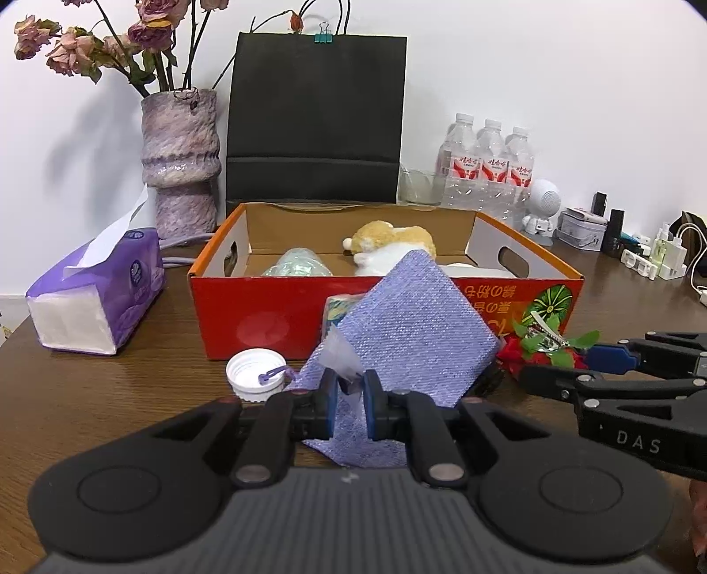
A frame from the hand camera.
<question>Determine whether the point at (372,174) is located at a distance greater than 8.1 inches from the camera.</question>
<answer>yep</answer>
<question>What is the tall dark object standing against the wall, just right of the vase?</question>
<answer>It is a black paper bag with a teal binder clip at its top.</answer>
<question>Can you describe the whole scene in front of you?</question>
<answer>A dark wooden table against a white wall holds an open red box with a plush toy inside, with a purple cloth in front of it. Around the box are a pack of tissues, a vase of dried flowers, a black bag, clear bottles and some small electronics. Your black gripper is in the foreground, and another gripper marked DAS reaches in from the right.</answer>
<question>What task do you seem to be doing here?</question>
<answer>You seem to be handling the purple cloth in front of the open box, perhaps to put it in or take it out.</answer>
